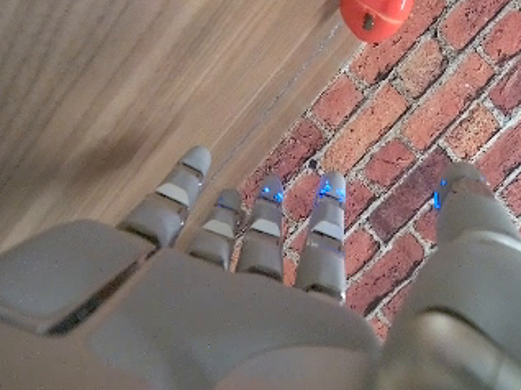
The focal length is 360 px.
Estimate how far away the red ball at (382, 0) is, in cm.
27.4
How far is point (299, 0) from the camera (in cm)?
24.3
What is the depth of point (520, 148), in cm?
64.2
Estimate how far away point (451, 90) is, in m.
0.638
